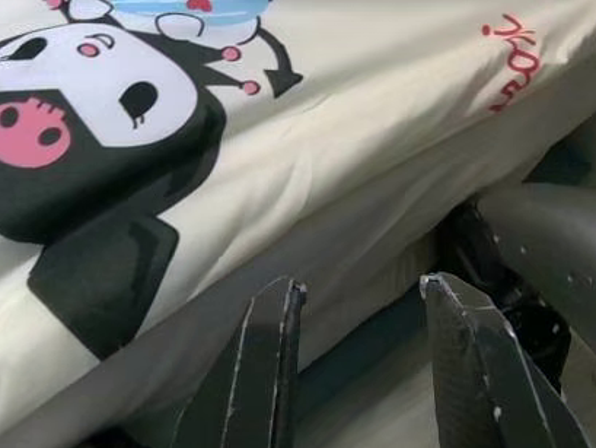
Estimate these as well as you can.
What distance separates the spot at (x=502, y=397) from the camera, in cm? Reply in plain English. Along the camera's viewing axis, the spot at (x=502, y=397) is 7 centimeters out.
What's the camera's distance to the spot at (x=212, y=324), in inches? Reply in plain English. The range from the camera to the spot at (x=212, y=324) is 12 inches.
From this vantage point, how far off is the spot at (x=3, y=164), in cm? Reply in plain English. The range from the camera to the spot at (x=3, y=164) is 27 centimeters.
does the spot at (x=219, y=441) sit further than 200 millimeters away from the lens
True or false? False.
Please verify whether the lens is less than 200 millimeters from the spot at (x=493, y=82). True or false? False.
